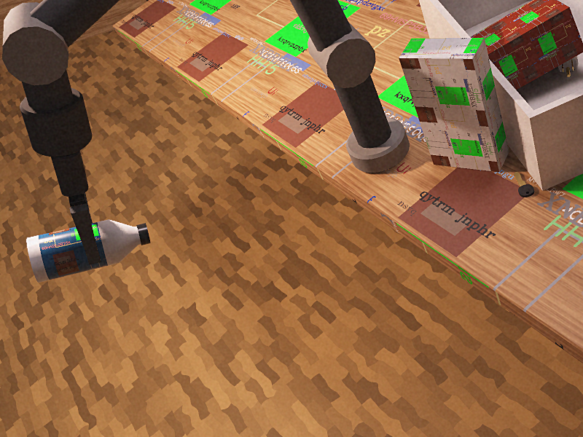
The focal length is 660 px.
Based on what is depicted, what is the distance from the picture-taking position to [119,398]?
6.534ft

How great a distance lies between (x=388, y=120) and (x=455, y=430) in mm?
882

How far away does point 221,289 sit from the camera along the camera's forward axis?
2131 millimetres

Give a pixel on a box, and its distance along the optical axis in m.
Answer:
(456, 101), 0.810 m

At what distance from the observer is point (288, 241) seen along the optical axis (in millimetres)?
2160

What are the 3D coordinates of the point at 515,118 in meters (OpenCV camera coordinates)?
(0.270, -0.121, 0.800)

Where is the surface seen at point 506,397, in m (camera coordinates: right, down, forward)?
(0.499, 0.416, 1.543)

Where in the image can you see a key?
(523, 187)

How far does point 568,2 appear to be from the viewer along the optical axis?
41.17 inches

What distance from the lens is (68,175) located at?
2.643 feet

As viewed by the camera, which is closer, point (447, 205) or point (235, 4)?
point (447, 205)

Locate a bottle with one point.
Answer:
(71, 251)

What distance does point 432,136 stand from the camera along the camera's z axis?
0.881 meters

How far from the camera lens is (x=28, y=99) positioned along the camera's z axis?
2.497 ft

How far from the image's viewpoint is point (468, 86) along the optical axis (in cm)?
78.1

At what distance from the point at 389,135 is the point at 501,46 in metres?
0.189

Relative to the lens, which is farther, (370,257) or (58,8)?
(370,257)

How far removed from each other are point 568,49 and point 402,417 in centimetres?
101.3

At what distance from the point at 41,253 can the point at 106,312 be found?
1.451 meters

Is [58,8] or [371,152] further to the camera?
[371,152]
